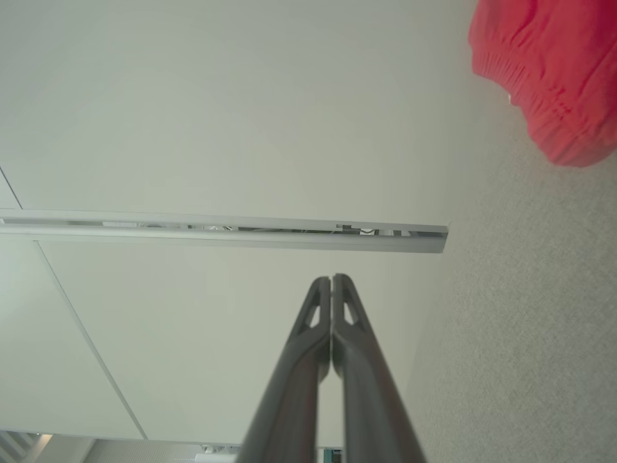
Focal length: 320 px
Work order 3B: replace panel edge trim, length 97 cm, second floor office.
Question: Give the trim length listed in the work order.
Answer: 97 cm

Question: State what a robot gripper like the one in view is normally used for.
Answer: It is normally used for grasping and moving objects.

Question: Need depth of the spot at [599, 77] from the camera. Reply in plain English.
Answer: It's 104 millimeters away.

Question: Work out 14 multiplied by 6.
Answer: 84

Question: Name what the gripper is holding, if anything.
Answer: Nothing; its jaws are empty.

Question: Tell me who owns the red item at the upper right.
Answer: The photo can't tell who owns it.

